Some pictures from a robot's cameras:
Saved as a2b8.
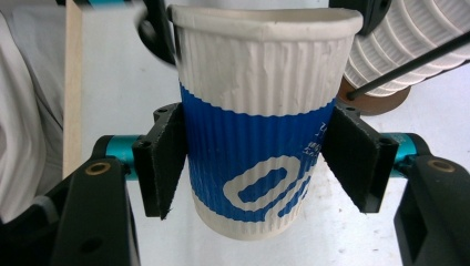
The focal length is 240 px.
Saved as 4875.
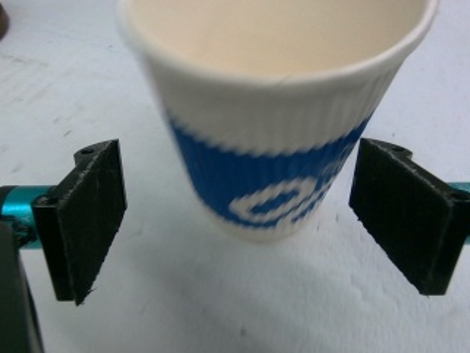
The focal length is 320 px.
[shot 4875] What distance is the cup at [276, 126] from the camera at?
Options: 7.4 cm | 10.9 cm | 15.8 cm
7.4 cm
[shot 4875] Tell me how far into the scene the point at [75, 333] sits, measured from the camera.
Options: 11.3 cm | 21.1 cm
11.3 cm
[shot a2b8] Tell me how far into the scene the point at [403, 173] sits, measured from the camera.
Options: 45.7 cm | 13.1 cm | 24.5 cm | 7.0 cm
7.0 cm
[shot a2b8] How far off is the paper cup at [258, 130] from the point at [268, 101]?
1.0 cm
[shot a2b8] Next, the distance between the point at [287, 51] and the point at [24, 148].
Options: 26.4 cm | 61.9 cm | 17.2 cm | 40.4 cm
26.4 cm
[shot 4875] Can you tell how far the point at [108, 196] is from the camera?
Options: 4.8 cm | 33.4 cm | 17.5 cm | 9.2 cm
9.2 cm
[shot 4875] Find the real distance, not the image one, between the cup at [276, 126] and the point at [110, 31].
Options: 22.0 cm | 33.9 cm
22.0 cm
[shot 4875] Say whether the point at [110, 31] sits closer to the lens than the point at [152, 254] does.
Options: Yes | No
No
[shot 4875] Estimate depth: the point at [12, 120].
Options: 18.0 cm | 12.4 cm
18.0 cm
